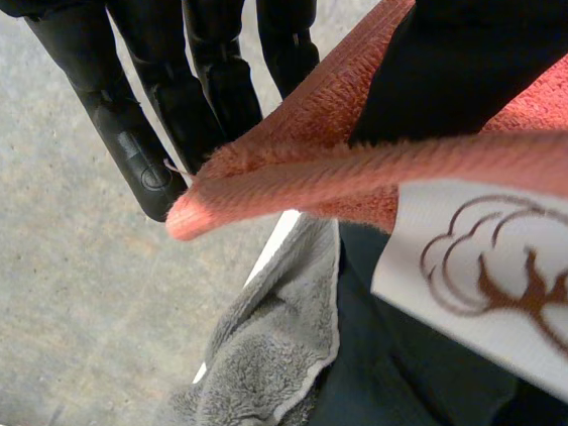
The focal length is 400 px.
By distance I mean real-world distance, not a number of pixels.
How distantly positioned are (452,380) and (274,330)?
4.49 inches

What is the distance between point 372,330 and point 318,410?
5.1cm

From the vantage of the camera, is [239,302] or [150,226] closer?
[239,302]

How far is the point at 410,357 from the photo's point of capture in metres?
0.168

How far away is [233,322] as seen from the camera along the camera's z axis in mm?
303

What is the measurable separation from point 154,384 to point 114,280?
0.496ft

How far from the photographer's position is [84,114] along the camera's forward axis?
478mm

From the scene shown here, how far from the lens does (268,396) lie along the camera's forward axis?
201 mm

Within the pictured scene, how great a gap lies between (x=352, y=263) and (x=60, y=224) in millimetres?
401

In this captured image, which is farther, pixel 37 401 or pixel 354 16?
pixel 354 16

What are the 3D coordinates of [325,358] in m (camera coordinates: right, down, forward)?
(0.022, 0.078, 0.212)

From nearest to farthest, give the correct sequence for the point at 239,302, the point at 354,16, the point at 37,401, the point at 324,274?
the point at 324,274
the point at 239,302
the point at 37,401
the point at 354,16

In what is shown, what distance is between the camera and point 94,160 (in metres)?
0.484

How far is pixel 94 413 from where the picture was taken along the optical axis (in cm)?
49.5

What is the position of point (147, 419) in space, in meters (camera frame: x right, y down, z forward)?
(-0.182, 0.276, 0.518)

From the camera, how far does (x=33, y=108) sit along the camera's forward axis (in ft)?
1.503

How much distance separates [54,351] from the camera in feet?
1.563

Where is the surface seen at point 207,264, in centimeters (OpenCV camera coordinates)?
(-10.5, 7.1, 53.9)

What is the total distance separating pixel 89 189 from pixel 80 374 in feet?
0.766

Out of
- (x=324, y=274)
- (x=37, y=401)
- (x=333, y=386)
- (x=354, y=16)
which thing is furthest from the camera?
(x=354, y=16)

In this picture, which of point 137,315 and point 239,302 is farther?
point 137,315

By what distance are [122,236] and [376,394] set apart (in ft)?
1.348

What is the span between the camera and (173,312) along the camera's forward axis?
20.68 inches
